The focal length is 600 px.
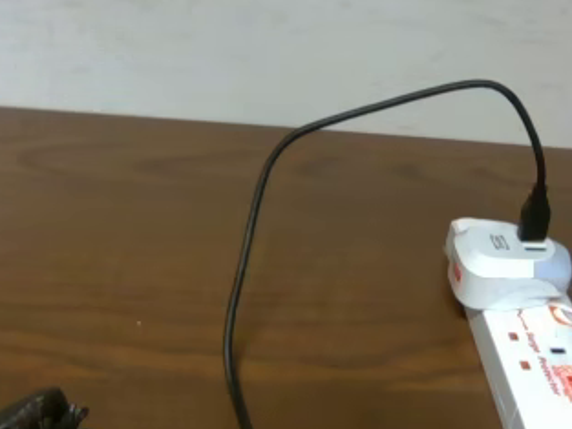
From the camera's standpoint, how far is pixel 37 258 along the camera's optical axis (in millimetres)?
409

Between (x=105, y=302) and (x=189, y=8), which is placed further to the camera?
(x=189, y=8)

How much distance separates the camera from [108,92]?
24.15 inches

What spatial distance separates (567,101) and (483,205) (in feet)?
0.67

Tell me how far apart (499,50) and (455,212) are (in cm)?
20.6

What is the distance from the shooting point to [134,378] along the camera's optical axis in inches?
12.57

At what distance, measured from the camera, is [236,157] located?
0.55m

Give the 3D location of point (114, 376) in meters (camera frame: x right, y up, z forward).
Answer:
(-0.088, -0.085, 0.321)

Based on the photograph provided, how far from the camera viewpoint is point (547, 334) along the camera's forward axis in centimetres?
32.0

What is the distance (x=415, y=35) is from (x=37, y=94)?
1.227 feet

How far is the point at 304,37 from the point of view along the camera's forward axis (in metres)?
0.58

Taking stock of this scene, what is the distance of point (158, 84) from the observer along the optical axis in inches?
24.02

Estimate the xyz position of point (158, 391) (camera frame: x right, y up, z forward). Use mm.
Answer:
(-64, -91, 312)

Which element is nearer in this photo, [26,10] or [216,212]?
[216,212]

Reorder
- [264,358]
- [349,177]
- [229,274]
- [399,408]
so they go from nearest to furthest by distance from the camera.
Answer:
[399,408] → [264,358] → [229,274] → [349,177]

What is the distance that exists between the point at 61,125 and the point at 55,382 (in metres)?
0.34

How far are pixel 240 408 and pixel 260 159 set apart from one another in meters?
0.28

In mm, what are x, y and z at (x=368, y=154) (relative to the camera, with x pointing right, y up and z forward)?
(80, 58, 567)

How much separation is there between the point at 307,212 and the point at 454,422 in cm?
21.5

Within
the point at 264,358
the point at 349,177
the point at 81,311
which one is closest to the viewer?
the point at 264,358

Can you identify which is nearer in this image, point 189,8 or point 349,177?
point 349,177

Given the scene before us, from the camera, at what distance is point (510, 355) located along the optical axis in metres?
0.31

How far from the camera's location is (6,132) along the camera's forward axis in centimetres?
57.2
